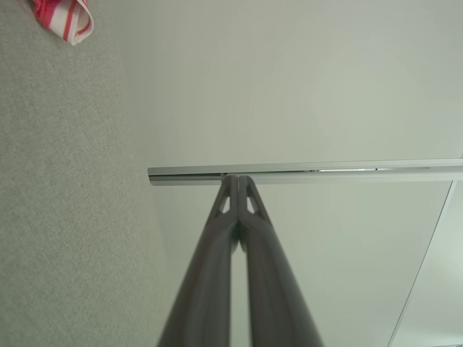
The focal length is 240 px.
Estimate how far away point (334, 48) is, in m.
0.604
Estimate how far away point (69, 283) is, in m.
0.206
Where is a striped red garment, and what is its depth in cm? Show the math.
Location: (63, 16)
Edges: (39, 22), (92, 22)
Size in the image = 92 - 39 = 53 px
Actual size ≈ 4.2 cm
Distance from the camera = focal length × actual size / size in the image = 240 × 4.2 / 53 = 19.0 cm
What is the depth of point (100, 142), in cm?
27.1
